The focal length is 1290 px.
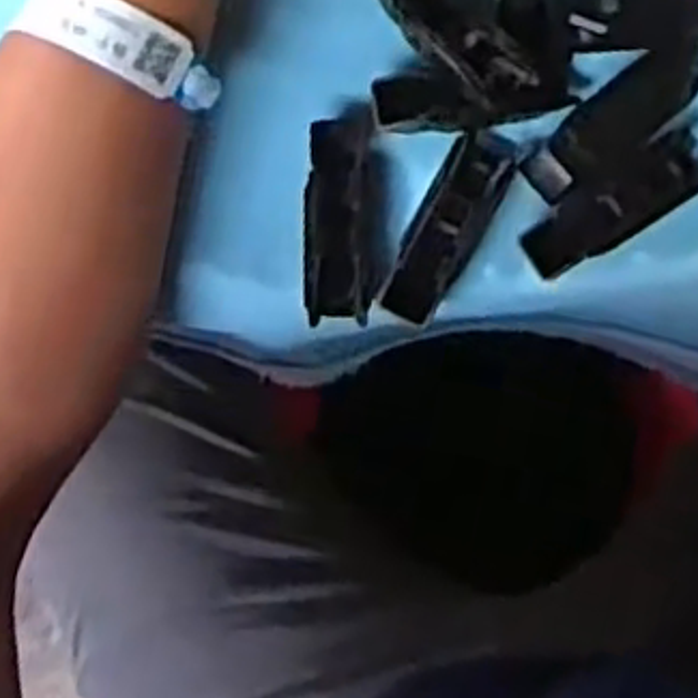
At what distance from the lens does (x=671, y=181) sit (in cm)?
41.8

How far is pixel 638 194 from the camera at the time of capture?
1.372ft

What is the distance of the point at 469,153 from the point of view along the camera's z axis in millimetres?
420

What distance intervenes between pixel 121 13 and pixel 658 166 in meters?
0.179

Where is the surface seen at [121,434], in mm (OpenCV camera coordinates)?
(-127, 47, 724)

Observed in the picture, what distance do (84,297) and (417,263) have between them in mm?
108

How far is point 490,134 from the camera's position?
42.7 centimetres

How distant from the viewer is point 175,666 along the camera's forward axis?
0.711 m

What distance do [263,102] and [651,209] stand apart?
13.6 centimetres

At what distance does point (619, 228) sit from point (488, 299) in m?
0.049

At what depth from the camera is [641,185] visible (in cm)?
41.8

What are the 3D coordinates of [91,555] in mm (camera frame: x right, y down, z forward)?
(-144, 114, 731)

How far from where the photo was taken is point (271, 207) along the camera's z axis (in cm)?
44.6

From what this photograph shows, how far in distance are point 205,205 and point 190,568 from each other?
0.323m

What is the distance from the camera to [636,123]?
1.379ft

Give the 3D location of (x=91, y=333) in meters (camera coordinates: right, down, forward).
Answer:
(-0.079, -0.005, 0.394)

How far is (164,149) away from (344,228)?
0.213 feet

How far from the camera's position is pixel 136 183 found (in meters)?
0.393
